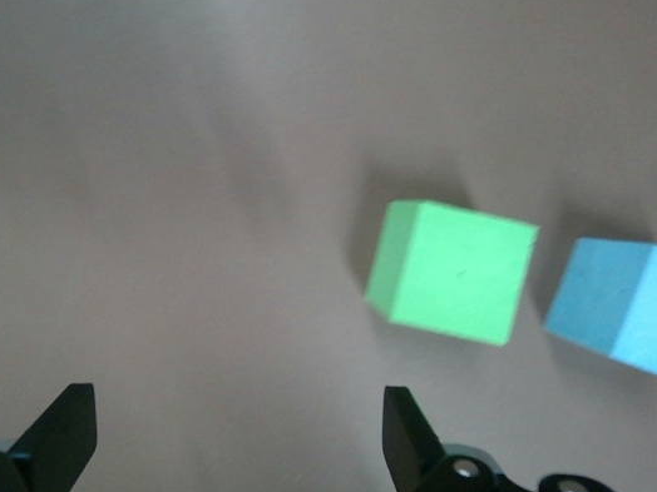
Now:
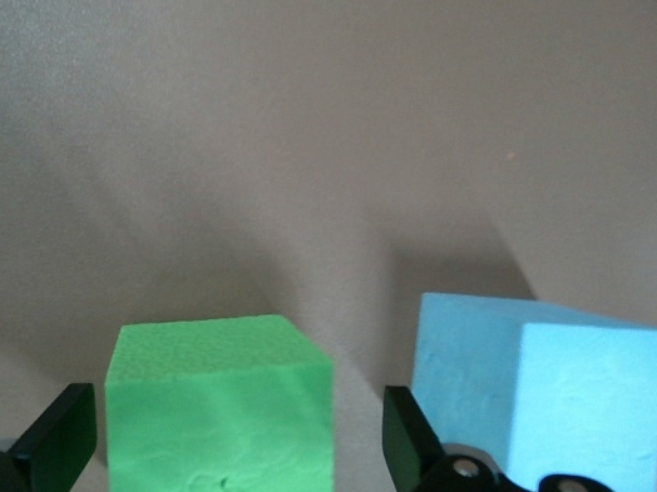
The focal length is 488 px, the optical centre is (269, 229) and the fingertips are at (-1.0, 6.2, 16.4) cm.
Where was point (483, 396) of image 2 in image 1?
[614, 291]
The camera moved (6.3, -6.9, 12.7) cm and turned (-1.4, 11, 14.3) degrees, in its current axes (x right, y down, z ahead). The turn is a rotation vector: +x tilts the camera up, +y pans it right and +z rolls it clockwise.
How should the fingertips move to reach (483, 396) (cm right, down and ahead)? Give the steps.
Match in image 1: (614, 291)
Lens distortion: small
With the camera's turn undone = (614, 291) rotated by (1.4, -11, -14.3) degrees = (492, 206)
Parallax in y = 206 - 396 = -190 px
Pixels from centre = 206 - 229 = -23 px
Depth = (focal length · move down - pixels from centre · move ahead) / parallax = (488 · (-6.9) - (-23) · 12.7) / (-190) = (-3367.2 - (-292.1)) / (-190) = -3075.1 / (-190) = 16.2 cm
Right of the camera = (x - centre x) · depth / focal length = (483 - 269) · 16.2 / 488 = 7.1 cm
Down from the camera = (y - centre y) · depth / focal length = (396 - 229) · 16.2 / 488 = 5.5 cm
From the fingertips = (right, down, depth) - fingertips = (7.1, 5.5, 16.2) - (-1.0, 6.2, 16.4) = (8.1, -0.7, -0.2) cm
Between the fingers? no
